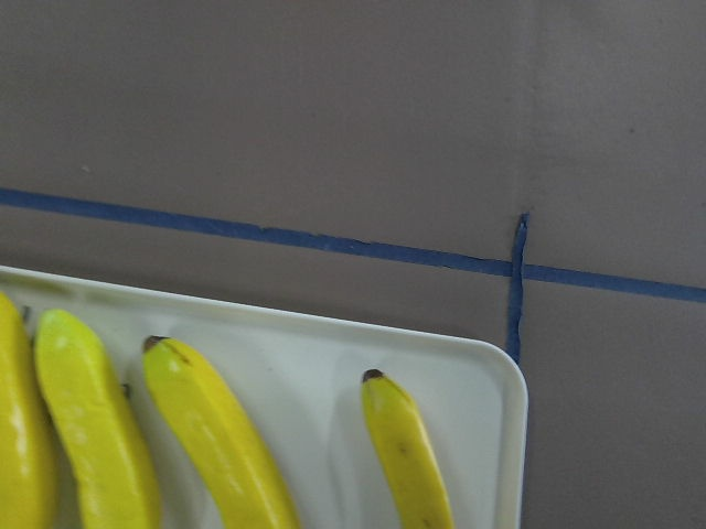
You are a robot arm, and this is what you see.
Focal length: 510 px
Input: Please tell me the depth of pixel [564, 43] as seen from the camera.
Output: About 0.363 meters
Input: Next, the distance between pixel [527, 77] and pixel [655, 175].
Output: About 0.113 meters
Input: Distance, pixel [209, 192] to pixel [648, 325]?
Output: About 0.300 meters
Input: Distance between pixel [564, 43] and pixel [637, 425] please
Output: About 0.266 meters
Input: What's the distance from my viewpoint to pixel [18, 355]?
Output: About 0.269 meters
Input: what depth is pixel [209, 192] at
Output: About 0.319 meters
